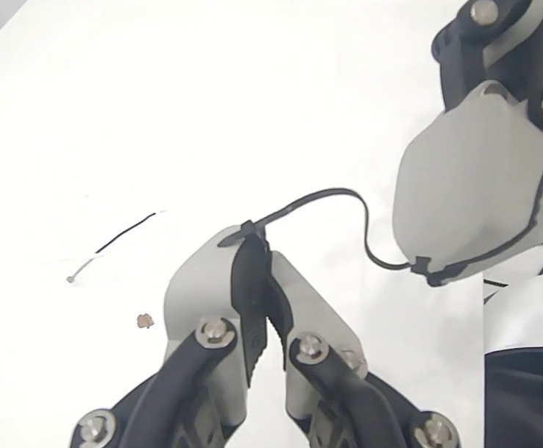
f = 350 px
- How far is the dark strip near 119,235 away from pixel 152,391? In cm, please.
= 25
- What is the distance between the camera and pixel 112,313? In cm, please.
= 26
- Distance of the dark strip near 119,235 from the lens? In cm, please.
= 30
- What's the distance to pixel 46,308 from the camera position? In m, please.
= 0.27
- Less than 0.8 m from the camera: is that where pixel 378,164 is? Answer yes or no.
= Yes
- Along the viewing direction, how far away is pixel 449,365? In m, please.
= 0.23
